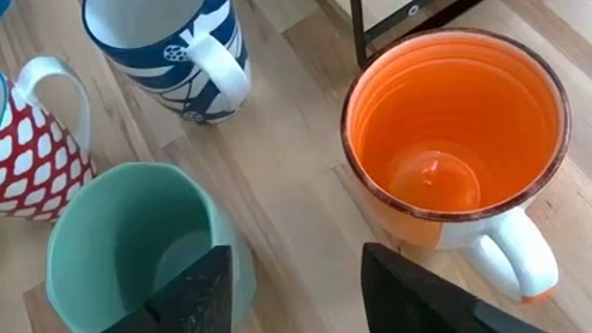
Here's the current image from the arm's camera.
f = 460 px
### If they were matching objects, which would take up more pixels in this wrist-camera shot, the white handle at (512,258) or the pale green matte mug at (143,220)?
the white handle

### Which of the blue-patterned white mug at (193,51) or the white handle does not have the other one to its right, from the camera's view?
the white handle

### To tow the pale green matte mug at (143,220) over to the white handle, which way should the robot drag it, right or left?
right

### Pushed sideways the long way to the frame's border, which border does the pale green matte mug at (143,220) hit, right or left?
right

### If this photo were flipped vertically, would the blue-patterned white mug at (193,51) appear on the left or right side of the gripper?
left

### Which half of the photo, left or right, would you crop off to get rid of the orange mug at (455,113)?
right

